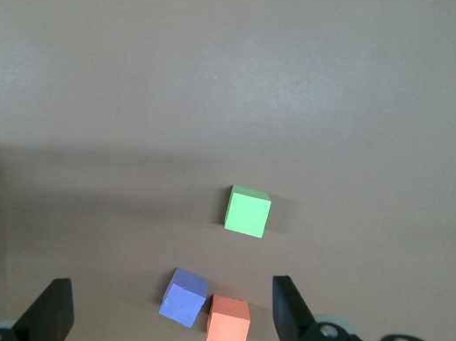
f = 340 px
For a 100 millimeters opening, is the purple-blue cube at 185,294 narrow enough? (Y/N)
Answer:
Y
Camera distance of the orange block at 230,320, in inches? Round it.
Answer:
It's 22 inches away.
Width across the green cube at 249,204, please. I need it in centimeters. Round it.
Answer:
About 6 centimeters.
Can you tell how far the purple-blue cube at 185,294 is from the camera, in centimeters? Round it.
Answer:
That's 54 centimeters.
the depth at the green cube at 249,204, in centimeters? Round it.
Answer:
It's about 52 centimeters away.
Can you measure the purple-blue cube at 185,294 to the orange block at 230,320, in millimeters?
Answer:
About 85 millimeters apart.
